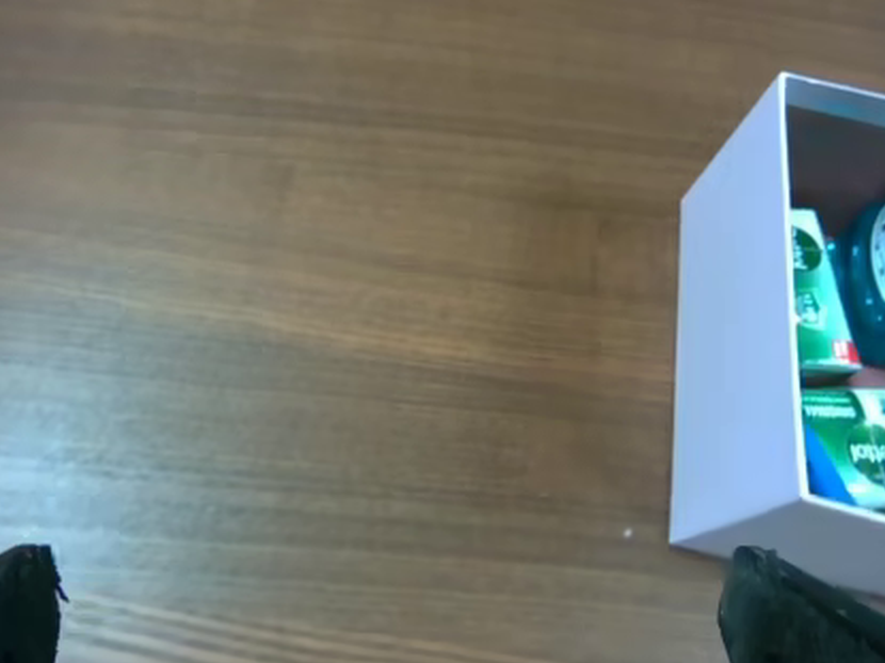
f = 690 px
| offset from gripper axis to the box at x=830, y=146 | right by 204 mm / up by 11 mm |
| depth to the box at x=830, y=146 | 320 mm |
